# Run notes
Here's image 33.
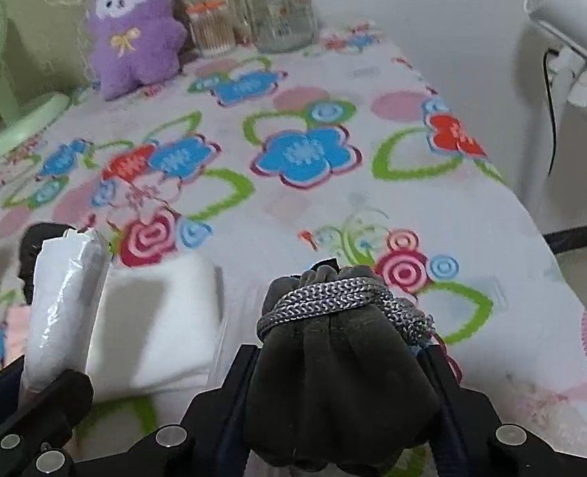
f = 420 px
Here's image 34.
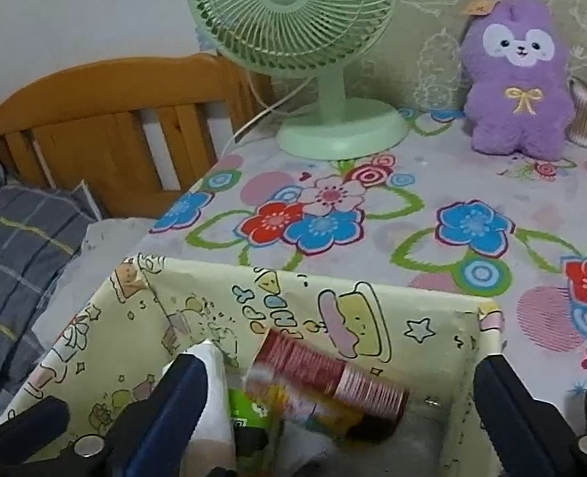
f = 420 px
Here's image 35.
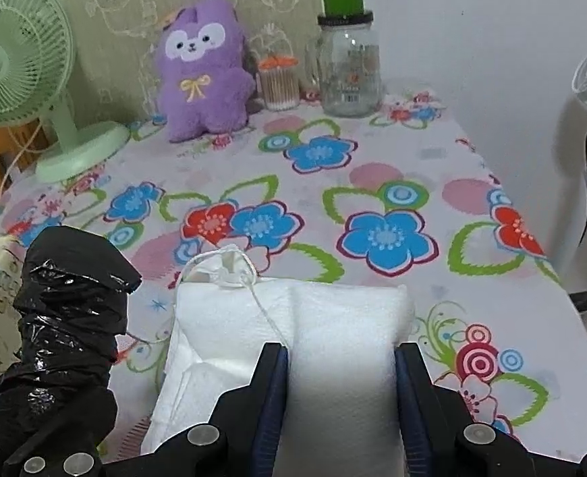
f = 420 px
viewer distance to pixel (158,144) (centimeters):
58.0
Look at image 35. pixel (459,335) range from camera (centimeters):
24.7
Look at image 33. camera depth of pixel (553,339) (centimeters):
15.8
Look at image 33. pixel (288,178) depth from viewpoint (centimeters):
28.4
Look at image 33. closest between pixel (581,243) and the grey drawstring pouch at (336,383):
grey drawstring pouch at (336,383)
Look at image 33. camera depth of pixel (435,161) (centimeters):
26.9
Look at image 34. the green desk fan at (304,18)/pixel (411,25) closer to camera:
green desk fan at (304,18)
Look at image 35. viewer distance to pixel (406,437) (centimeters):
9.1
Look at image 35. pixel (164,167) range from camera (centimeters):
51.1
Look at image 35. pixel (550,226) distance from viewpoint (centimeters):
82.0
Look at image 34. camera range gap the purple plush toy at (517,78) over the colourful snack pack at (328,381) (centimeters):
22.9
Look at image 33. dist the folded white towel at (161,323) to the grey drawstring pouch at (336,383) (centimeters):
12.0
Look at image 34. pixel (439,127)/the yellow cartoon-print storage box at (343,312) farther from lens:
pixel (439,127)
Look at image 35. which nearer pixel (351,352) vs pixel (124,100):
pixel (351,352)
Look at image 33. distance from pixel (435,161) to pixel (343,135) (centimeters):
7.8
